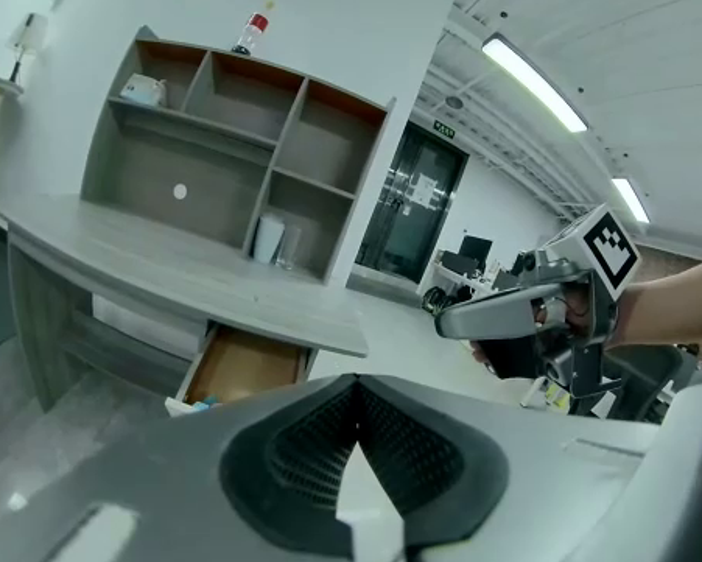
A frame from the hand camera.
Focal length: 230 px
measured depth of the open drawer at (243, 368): 45.0 centimeters
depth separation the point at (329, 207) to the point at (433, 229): 286.8 centimeters
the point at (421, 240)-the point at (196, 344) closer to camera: the point at (196, 344)
